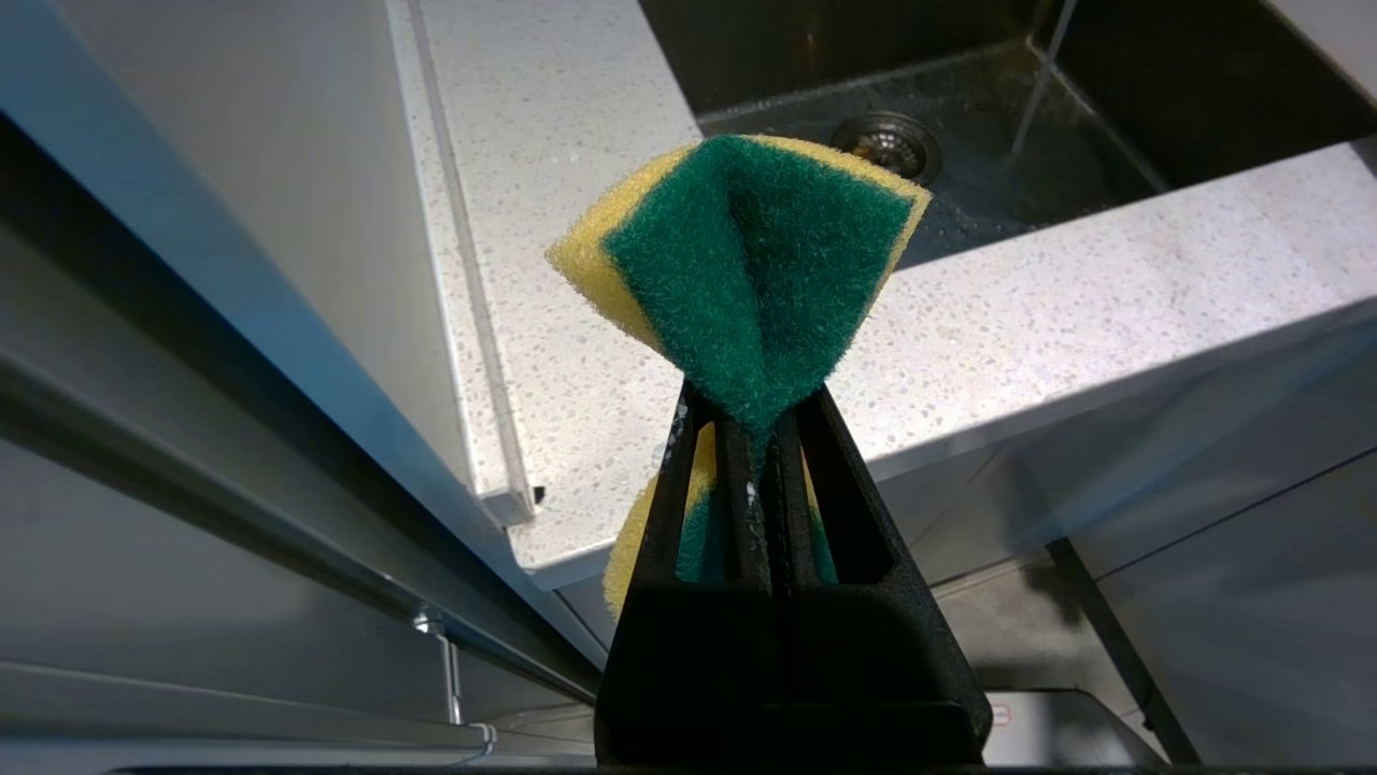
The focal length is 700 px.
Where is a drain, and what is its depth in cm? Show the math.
Location: (886, 138)
Endpoints: (844, 120), (940, 161)
Size in the image = √((940 − 844)² + (161 − 120)²) = 104 px
Physical size ≈ 11.4 cm
Distance = focal length × physical size / size in the image = 700 × 11.4 / 104 = 76.7 cm
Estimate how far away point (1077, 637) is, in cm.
106.4
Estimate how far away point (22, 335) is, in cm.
13.5
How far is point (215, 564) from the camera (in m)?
0.19
